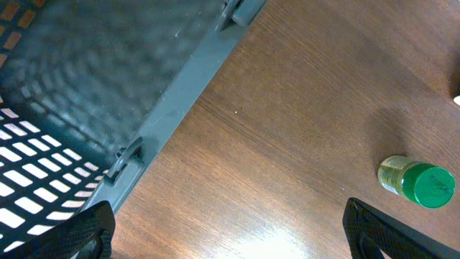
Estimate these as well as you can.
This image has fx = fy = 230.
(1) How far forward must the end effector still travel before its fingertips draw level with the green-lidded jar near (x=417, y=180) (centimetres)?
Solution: 21.1 cm ahead.
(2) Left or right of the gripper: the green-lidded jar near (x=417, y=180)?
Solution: The green-lidded jar near (x=417, y=180)? right.
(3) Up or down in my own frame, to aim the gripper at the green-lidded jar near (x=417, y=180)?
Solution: Shift down.
